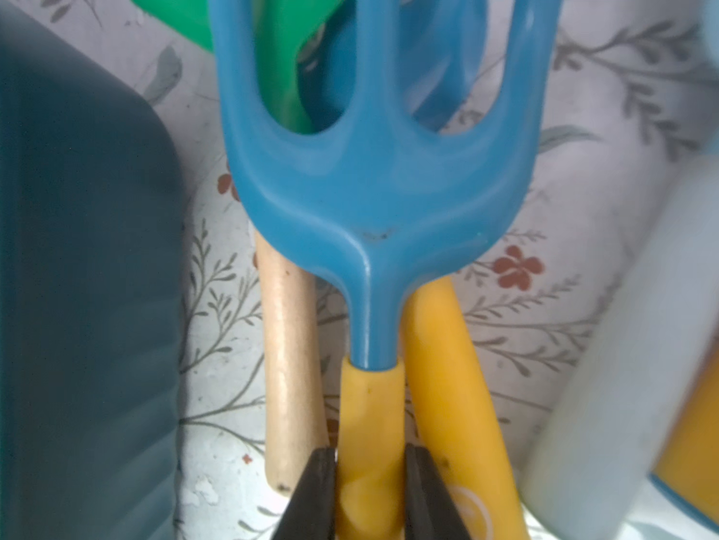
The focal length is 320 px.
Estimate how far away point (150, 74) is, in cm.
13.0
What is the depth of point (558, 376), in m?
0.105
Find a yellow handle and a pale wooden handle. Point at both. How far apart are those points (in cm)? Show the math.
Yellow handle: at (451, 399), depth ≈ 9.0 cm
Pale wooden handle: at (297, 429), depth ≈ 10.2 cm
Gap across the image ≈ 4.7 cm
Depth gap = 10.2 − 9.0 = 1.2 cm
Total distance = √(gap across the image² + depth gap²) = √(4.7² + 1.2²) = 4.9 cm
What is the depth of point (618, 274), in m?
0.100
